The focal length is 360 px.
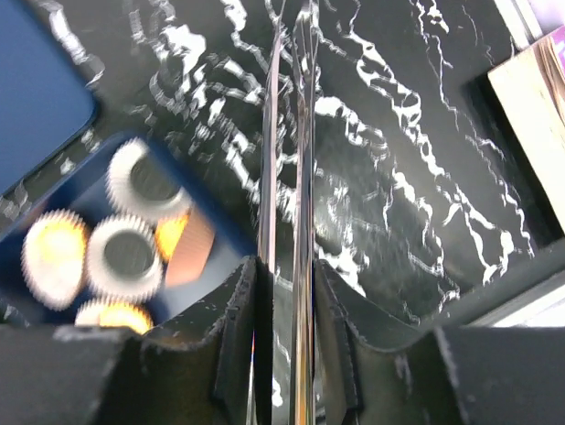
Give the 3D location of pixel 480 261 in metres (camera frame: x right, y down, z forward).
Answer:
(0.198, 0.049, 0.350)

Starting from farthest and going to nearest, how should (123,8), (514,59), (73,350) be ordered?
(123,8) → (514,59) → (73,350)

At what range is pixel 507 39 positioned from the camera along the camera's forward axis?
0.32 meters

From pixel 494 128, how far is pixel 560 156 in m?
0.06

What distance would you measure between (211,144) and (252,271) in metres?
0.23

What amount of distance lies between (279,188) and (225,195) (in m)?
0.05

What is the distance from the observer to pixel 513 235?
346 mm

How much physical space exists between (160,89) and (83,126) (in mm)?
80

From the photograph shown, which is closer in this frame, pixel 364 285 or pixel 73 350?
pixel 73 350

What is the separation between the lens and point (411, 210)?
34.4 centimetres

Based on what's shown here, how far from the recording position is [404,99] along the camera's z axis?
1.087 ft

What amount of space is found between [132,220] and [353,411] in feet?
0.98

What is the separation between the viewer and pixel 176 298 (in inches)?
13.87

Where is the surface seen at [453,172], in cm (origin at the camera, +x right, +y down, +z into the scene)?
(16.4, -3.8, 33.9)

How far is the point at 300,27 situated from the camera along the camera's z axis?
1.065ft

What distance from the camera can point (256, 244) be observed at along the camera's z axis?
1.147ft

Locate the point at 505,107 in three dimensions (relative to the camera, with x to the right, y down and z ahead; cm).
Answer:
(19.1, -9.0, 30.3)

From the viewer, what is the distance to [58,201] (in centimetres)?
31.9

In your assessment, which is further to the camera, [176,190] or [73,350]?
[176,190]

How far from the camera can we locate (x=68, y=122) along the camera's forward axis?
13.29 inches

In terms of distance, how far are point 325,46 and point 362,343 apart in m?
0.32

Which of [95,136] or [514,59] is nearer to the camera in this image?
[514,59]

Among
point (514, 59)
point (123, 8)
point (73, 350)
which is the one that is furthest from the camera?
point (123, 8)
